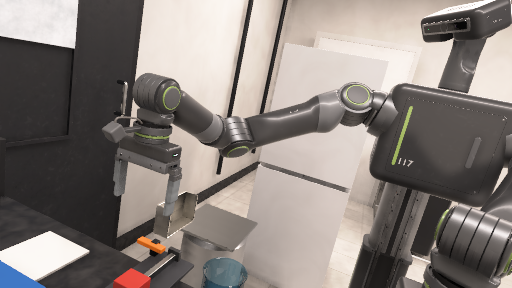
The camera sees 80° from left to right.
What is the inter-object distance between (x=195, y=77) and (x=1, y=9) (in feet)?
5.036

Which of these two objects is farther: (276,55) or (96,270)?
(276,55)

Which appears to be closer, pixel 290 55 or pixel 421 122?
pixel 421 122

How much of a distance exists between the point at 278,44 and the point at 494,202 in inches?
156.90

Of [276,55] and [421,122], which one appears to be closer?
[421,122]

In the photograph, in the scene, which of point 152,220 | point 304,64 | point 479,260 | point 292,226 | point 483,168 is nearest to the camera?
point 479,260

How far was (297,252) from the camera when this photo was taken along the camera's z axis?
2.056 metres

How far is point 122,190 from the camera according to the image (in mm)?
619

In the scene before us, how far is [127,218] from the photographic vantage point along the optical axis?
7.342ft

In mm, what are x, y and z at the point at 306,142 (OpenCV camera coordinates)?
(321, -10, 1930)

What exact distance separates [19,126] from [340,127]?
5.270ft

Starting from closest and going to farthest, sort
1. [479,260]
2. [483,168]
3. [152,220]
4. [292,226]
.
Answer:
1. [479,260]
2. [483,168]
3. [292,226]
4. [152,220]

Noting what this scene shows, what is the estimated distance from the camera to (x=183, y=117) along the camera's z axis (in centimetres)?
58.9

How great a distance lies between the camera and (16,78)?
3.967 ft

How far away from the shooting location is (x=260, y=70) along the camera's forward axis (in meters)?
3.914

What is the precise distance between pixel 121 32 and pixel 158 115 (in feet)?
4.351

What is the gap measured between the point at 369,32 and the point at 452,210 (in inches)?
164.33

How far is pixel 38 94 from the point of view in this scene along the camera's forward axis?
1.305 metres

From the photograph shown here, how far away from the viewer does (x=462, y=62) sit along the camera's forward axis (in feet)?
2.507

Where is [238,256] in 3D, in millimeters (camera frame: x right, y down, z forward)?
(-95, 611, 1651)

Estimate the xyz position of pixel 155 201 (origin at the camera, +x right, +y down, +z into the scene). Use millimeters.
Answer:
(-831, 476, 2514)

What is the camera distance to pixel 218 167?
11.037ft

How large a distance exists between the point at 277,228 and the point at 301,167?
1.535 feet
